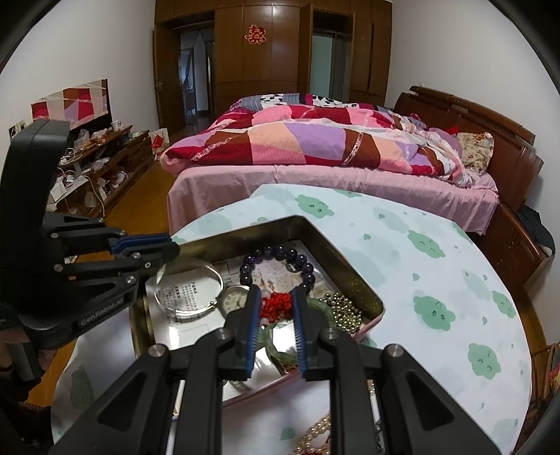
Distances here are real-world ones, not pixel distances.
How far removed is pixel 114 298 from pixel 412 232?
1.219 ft

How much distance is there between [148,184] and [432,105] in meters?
2.962

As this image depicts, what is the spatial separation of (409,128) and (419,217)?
1354 mm

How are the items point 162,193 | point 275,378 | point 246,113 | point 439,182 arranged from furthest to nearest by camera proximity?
point 162,193 > point 246,113 > point 439,182 > point 275,378

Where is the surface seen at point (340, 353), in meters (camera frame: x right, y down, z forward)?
(0.024, 0.040, 0.065)

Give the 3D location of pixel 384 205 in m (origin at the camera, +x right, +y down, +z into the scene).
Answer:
(0.196, -0.058, 0.340)

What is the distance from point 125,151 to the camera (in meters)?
1.456

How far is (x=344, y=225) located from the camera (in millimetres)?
302

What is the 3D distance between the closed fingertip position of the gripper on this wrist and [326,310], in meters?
0.073

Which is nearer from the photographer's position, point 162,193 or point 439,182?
point 439,182

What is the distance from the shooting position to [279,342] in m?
0.176

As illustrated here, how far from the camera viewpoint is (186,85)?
3.217 meters

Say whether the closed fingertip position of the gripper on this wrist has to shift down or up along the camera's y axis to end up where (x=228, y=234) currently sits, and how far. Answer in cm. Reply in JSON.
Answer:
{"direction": "up", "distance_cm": 4.1}

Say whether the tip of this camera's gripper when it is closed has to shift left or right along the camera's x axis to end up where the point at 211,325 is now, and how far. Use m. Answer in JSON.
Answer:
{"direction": "left", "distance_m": 0.059}

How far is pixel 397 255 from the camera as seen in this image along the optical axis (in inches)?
10.23

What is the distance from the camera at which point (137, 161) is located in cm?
169.9

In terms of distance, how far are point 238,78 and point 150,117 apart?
138.2 centimetres

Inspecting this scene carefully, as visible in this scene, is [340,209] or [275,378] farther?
[340,209]

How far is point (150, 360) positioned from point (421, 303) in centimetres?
26.6

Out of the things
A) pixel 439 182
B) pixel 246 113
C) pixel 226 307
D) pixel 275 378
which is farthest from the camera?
pixel 246 113

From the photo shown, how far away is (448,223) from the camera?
305 mm

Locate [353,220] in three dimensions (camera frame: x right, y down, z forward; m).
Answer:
(0.123, -0.028, 0.312)

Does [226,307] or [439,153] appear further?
[439,153]

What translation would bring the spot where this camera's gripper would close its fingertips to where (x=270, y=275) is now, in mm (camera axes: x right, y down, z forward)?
(-5, 5, 106)

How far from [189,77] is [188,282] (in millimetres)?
4851

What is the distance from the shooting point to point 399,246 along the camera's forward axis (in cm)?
27.1

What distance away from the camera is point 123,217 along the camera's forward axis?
4.330 ft
